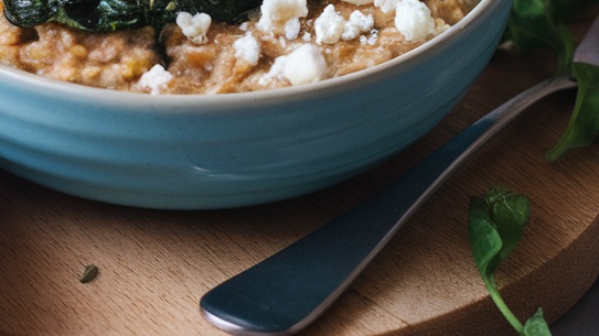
I want to know how far the spoon handle located at column 348, row 238 is from the camera. Give it in centimetres. -> Approximately 60.7cm.
Given 100cm, is the bowl rim nearer the camera than that? -> yes
How far does the spot at pixel column 40, row 139 lie from the point of view of this shot (centimetres)? -> Approximately 60.2cm.
